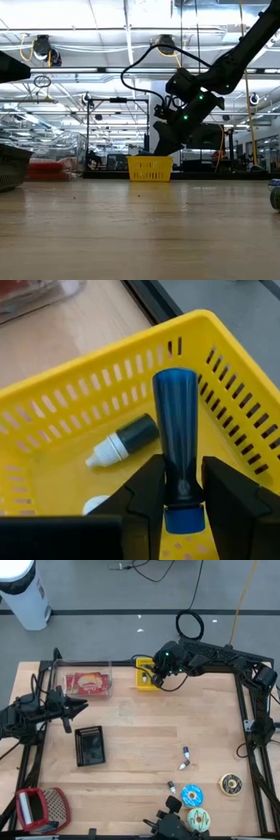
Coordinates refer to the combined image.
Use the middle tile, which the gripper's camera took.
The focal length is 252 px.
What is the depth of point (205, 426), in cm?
16.8
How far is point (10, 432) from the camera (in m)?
0.135
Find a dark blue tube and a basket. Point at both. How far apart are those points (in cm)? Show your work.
Dark blue tube: pixel (177, 439), depth ≈ 9.6 cm
Basket: pixel (257, 436), depth ≈ 13.6 cm
Difference across the image ≈ 4.7 cm
Depth difference = 13.6 - 9.6 = 4.0 cm
Distance = sqrt(difference across the image^2 + depth difference^2) = sqrt(4.7^2 + 4.0^2) = 6.2 cm
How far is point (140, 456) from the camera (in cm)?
16.1
